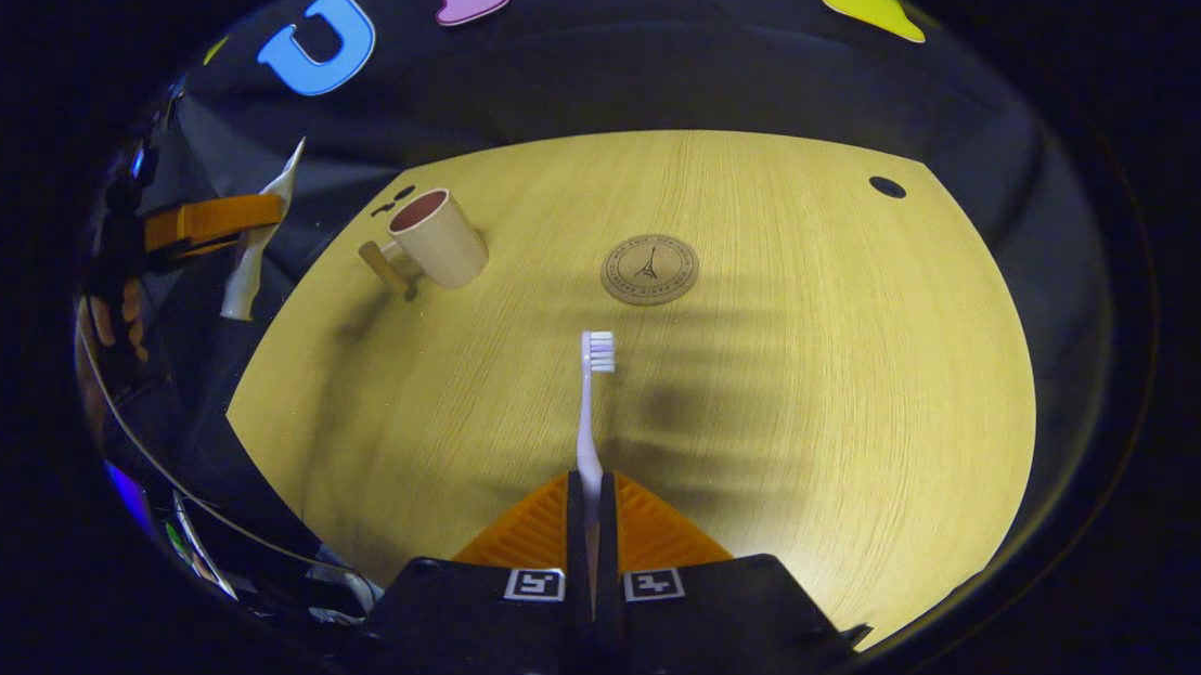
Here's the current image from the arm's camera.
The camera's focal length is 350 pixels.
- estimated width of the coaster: 9.2 cm
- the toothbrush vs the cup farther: the cup
